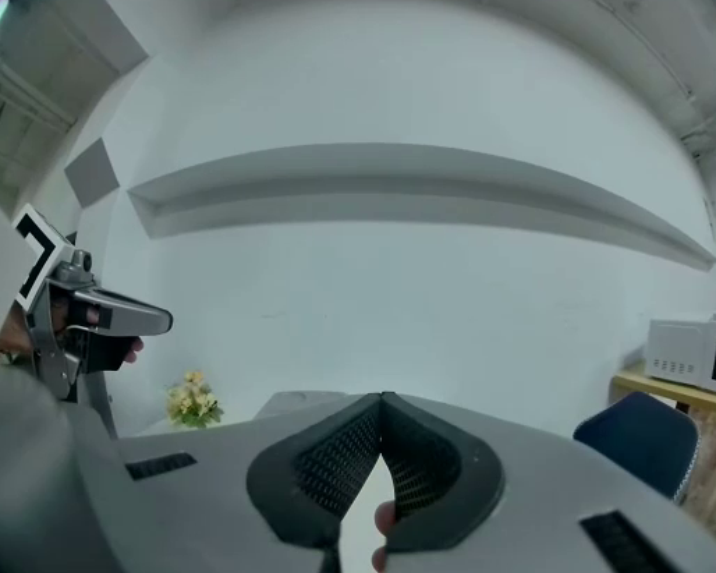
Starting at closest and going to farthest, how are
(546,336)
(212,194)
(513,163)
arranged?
(513,163)
(546,336)
(212,194)

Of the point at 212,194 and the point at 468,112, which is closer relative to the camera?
the point at 468,112

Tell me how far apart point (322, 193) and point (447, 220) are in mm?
399

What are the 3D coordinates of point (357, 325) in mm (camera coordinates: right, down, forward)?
(-3, 111, 590)

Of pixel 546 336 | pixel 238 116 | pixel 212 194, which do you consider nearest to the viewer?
pixel 238 116

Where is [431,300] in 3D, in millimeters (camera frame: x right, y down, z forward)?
(210, 40, 582)

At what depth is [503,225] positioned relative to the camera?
0.58 metres

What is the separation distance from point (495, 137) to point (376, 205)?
405 mm

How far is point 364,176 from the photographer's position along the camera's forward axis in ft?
2.04

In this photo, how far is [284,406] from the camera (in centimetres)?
43.7

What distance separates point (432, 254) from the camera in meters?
0.59

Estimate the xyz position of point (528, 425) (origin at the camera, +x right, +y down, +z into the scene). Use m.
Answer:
(0.591, 0.496, 0.516)

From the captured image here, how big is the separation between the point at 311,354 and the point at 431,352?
0.35m

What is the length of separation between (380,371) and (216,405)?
1.642 feet

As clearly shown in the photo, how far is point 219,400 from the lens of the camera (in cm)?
59.4

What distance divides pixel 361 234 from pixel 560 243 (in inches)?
28.64

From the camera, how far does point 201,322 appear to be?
2.049ft

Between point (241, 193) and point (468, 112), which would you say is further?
point (241, 193)

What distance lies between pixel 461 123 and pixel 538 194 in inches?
16.21

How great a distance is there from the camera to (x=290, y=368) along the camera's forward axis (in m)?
0.59

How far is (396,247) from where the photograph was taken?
60.1 centimetres

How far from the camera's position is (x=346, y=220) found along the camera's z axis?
617mm

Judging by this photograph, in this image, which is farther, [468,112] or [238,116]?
[238,116]
